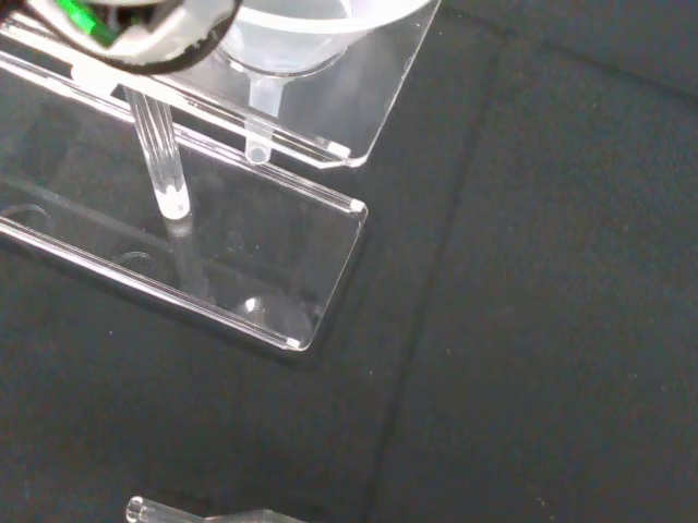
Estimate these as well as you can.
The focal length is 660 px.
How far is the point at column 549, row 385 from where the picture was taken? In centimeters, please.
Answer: Roughly 37.4cm
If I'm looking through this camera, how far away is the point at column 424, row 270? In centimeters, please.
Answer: Roughly 38.8cm
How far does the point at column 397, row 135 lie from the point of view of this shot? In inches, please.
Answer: Roughly 16.5in
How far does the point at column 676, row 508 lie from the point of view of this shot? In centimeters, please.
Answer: Roughly 35.9cm
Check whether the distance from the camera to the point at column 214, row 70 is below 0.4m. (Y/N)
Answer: Y
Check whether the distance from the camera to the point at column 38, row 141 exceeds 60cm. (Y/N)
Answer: N
